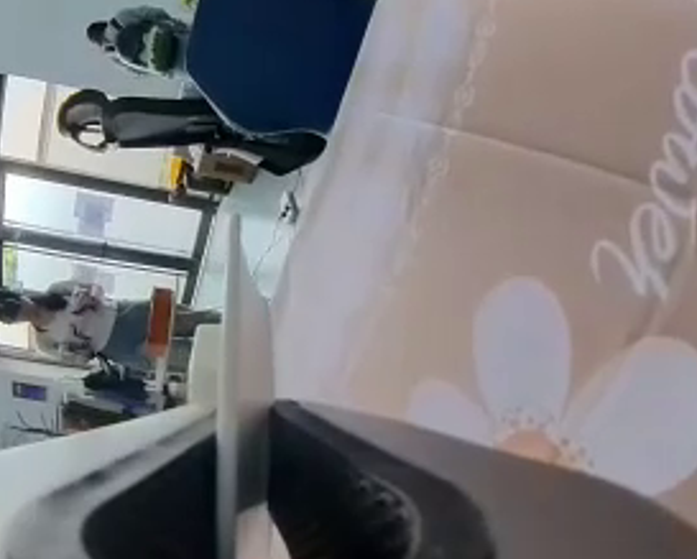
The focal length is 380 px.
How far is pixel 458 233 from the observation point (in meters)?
0.254

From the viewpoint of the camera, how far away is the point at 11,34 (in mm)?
2034

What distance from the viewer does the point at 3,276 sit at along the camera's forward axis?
3.212 m

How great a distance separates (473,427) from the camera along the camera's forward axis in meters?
0.230

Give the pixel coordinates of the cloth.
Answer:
(680, 282)

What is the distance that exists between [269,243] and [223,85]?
1636 mm

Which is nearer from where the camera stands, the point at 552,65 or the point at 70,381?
the point at 552,65

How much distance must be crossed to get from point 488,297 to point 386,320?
3.68 inches

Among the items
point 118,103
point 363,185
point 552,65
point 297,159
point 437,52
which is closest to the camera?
point 552,65

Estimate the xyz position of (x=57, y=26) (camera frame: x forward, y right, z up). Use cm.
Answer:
(218.9, -237.7, 206.4)

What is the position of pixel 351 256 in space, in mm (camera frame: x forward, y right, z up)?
(352, 3, 20)

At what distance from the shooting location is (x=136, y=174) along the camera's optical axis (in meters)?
3.403

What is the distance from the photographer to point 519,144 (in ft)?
0.710

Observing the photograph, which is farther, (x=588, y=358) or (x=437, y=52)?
(x=437, y=52)

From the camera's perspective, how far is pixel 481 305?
0.235 meters

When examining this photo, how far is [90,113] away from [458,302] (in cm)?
111.7

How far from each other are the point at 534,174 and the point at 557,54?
71 millimetres

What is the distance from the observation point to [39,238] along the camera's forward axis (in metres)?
3.219
